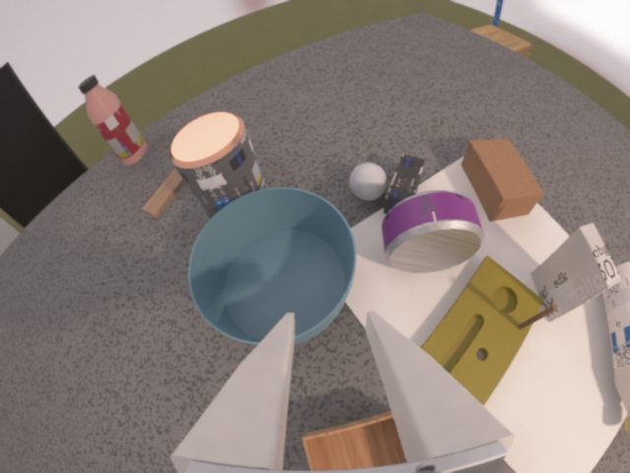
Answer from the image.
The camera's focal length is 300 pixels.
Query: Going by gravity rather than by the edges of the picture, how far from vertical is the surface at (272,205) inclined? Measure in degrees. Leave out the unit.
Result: 8
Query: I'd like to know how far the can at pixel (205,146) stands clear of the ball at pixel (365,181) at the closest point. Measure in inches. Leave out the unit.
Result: 3.5
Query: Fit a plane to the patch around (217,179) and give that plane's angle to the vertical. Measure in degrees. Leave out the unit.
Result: 0
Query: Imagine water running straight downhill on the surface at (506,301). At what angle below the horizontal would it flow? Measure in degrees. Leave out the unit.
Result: 0
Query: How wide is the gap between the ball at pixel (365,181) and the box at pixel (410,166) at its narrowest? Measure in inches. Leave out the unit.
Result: 0.2
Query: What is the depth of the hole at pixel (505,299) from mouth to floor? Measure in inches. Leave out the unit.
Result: 0.3
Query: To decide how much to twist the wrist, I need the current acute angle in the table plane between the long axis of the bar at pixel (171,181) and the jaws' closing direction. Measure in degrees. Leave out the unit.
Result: 63
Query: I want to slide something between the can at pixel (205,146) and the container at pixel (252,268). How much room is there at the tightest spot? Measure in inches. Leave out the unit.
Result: 0.3
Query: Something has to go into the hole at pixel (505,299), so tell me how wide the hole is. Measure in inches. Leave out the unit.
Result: 1.0
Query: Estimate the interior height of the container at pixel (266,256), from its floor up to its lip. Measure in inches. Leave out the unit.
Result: 2.2
